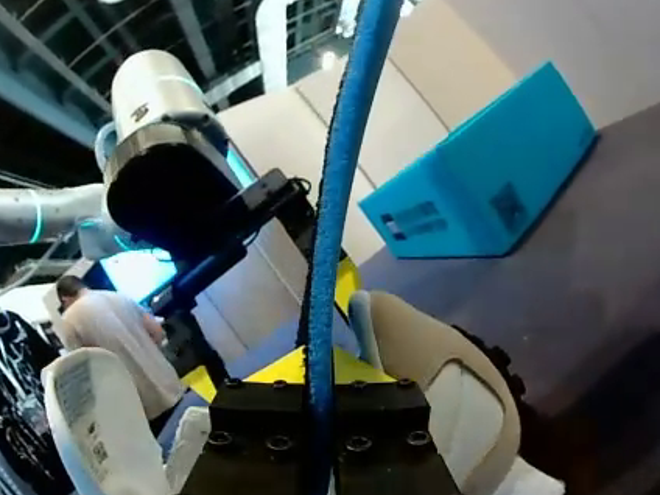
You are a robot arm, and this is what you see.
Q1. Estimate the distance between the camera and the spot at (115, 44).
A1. 3.34 m

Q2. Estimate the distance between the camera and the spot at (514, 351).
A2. 0.19 m

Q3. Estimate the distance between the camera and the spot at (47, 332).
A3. 1.94 m

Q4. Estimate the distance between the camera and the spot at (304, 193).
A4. 0.20 m

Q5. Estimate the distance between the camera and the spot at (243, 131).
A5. 1.90 m

